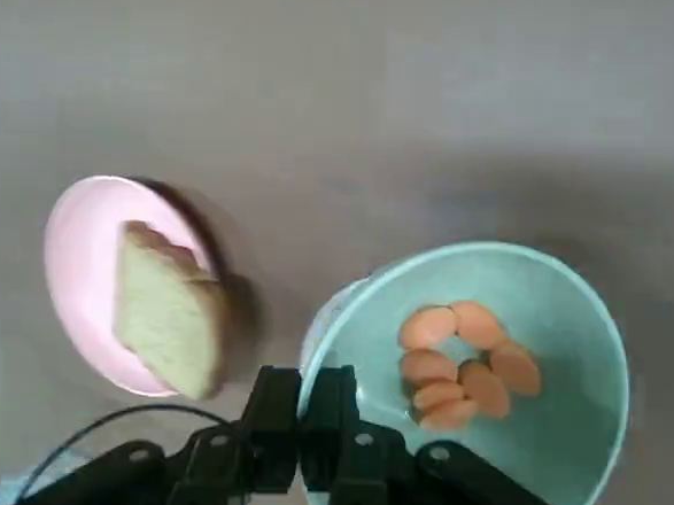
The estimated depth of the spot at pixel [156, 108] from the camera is 35.7 centimeters.
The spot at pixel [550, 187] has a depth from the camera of 25.2 centimeters.
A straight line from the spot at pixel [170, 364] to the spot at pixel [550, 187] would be 30.3 centimeters long.
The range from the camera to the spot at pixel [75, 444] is 52.6 centimeters.
